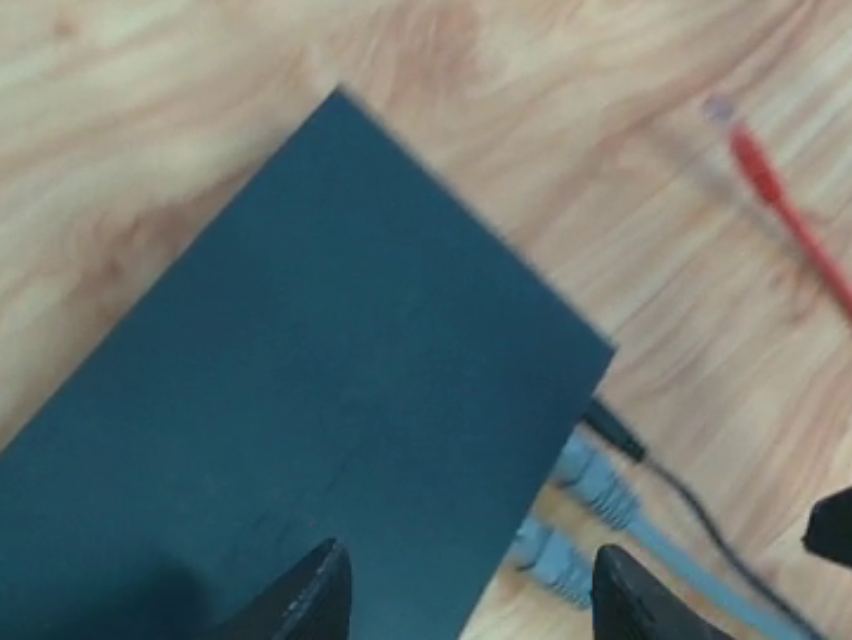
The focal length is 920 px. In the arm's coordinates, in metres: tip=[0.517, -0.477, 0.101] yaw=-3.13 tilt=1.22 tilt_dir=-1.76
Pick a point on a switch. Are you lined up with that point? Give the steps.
Switch: pixel (248, 459)
Going straight down, the gripper lands at: (303, 616)
Gap right in the image: about -0.024 m
Gap up in the image: about 0.028 m
Image right, in the arm's axes = (cos(yaw), sin(yaw)) = (cos(-3.13), sin(-3.13)) = (-1.000, -0.012)
Image up, in the arm's axes = (-sin(yaw), cos(yaw)) = (0.012, -1.000)
Move = gap right * image right + gap up * image up = -0.024 * (-1.000, -0.012) + 0.028 * (0.012, -1.000) = (0.024, -0.028) m
Target = tip + move = (0.517, -0.477) + (0.024, -0.028) = (0.541, -0.505) m
Distance to move = sqrt(0.024^2 + (-0.028)^2) = 0.037 m
Lined up (within 0.02 m)? 0.037 >= 0.02, so no
